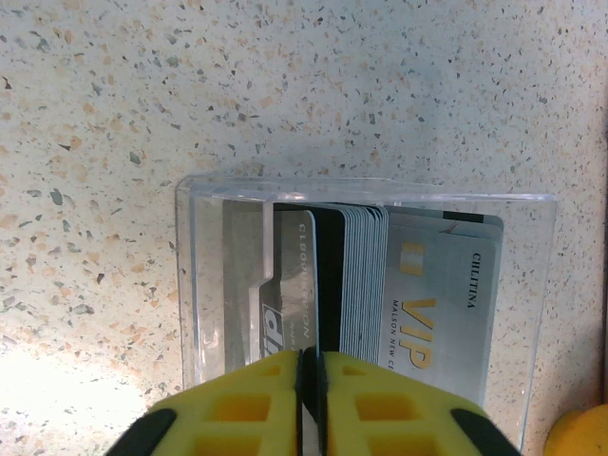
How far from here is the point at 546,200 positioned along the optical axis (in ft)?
0.752

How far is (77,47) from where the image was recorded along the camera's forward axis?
4.44 inches

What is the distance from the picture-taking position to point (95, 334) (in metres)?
0.128

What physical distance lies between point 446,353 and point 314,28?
0.130 meters

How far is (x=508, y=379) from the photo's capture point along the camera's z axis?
24.3 cm

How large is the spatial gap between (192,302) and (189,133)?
63 mm

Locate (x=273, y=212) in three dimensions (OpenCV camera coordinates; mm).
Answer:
(-9, -5, 101)

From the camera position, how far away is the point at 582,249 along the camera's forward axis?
0.841 feet

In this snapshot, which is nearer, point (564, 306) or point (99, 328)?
point (99, 328)

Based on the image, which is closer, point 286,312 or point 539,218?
point 286,312

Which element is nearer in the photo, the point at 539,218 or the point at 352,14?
the point at 352,14

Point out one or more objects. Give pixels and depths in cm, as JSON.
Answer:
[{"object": "thin pale card", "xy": [310, 418], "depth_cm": 8.8}]

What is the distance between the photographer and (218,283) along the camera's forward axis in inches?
5.70

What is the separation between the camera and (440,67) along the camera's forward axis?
6.91 inches

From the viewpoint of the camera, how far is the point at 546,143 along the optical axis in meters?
0.220

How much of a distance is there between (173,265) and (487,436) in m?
0.113

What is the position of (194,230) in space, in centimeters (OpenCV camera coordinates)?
(-4.1, -0.1, 13.8)

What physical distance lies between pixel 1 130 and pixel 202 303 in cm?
8.4
